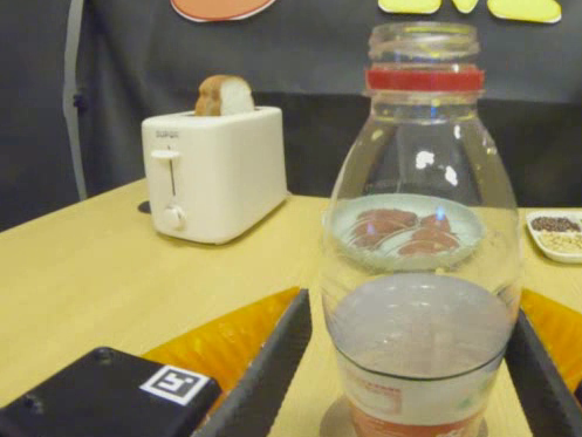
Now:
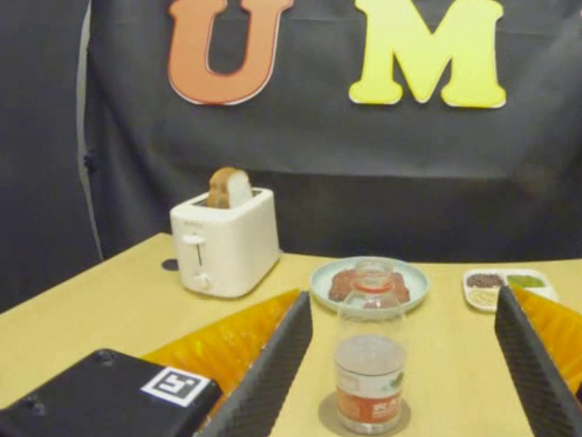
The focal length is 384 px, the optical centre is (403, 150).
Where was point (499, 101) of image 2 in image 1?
[554, 15]
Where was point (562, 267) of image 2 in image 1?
out of view
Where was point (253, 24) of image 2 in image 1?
out of view
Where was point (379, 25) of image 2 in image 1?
out of view
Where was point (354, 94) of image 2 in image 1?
[384, 2]
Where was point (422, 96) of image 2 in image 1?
[464, 6]
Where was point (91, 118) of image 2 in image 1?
[84, 53]
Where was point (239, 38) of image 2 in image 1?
out of view
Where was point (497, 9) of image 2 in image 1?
out of view
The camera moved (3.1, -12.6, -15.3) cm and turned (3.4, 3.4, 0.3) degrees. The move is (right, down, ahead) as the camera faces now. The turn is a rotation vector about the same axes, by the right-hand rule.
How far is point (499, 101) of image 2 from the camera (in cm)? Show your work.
Match in image 1: (554, 15)
Lens distortion: too large to triangulate
Depth by eye ≈ 83.3 cm
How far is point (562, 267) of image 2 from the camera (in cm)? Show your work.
Match in image 1: out of view, so can't triangulate
Depth by eye ≈ 70.8 cm
